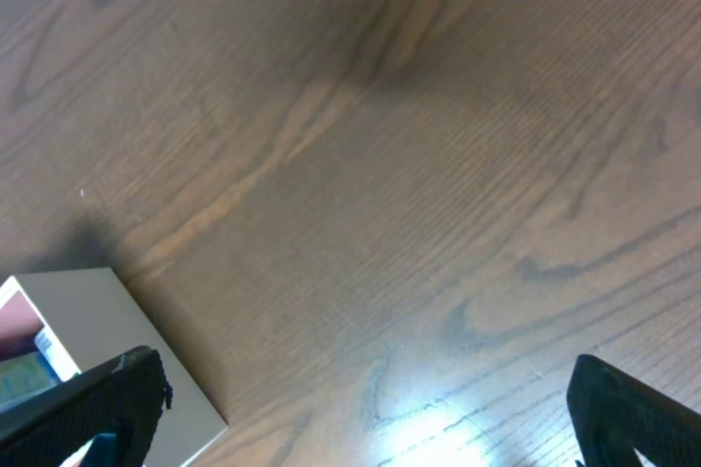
### Find: distance between gripper tips and the box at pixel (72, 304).
~0.331 m

